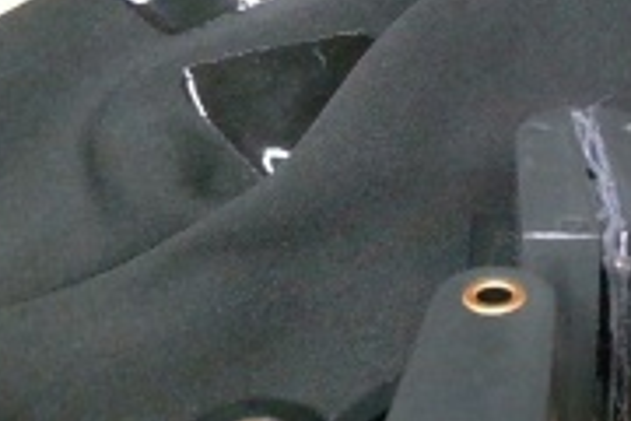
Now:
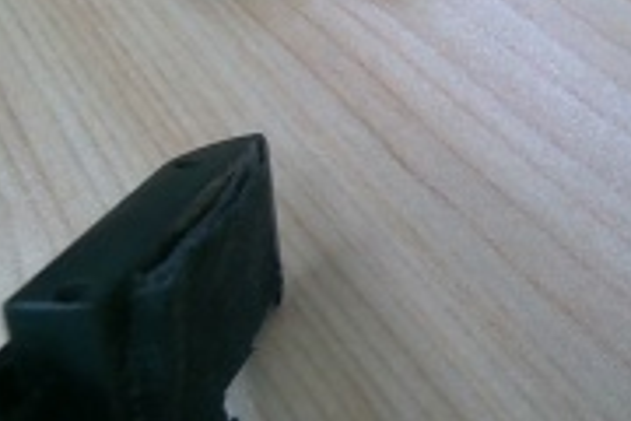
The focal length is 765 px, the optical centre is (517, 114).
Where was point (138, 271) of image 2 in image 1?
on the gripper
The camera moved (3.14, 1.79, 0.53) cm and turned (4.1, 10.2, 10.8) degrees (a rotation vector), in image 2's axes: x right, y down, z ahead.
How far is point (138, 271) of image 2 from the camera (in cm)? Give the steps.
Match in image 1: it moves with the camera, so can't triangulate
Depth by eye ≈ 6.0 cm
